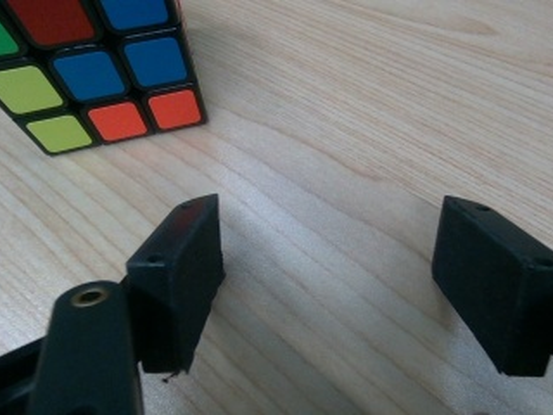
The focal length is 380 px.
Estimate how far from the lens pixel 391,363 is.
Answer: About 92 mm
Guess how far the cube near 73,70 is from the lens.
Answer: About 103 mm
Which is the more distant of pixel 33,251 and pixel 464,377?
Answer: Pixel 33,251
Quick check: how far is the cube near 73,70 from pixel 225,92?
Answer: About 53 mm
